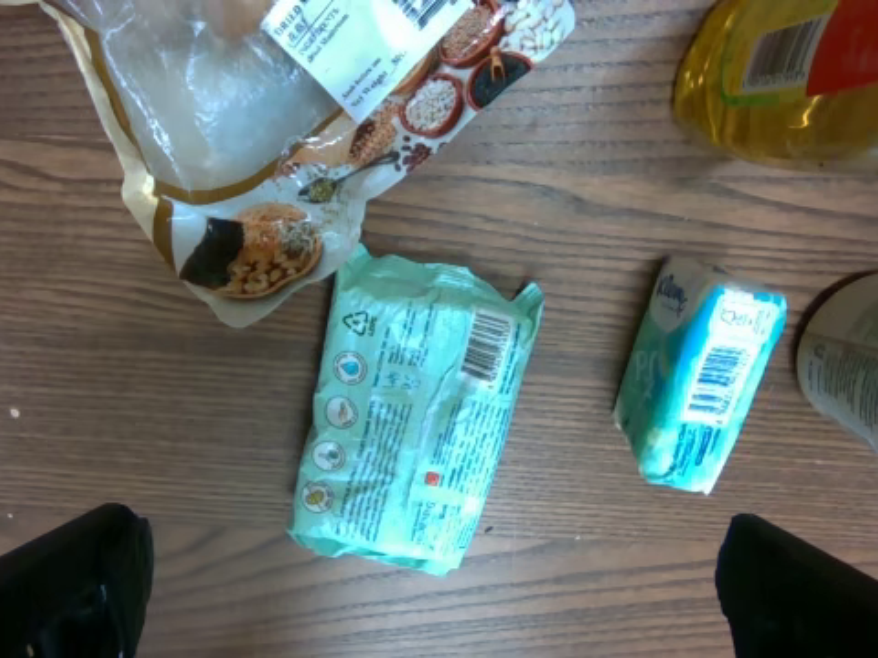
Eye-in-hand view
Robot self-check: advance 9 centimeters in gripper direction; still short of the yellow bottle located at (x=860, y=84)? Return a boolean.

false

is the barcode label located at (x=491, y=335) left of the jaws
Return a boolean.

false

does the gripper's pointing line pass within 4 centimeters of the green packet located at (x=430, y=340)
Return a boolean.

true

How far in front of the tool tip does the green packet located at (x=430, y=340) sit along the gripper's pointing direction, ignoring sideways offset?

12.3 centimeters more.

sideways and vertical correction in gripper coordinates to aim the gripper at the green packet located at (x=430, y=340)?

It's 0.1 centimeters right and 2.7 centimeters down.

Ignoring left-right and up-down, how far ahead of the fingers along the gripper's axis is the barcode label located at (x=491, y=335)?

Around 12.4 centimeters to go.

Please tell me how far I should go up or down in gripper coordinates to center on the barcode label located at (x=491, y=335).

You'd move 2.6 centimeters down.

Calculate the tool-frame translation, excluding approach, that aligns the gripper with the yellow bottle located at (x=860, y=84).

Move 9.3 centimeters right and 6.4 centimeters up.

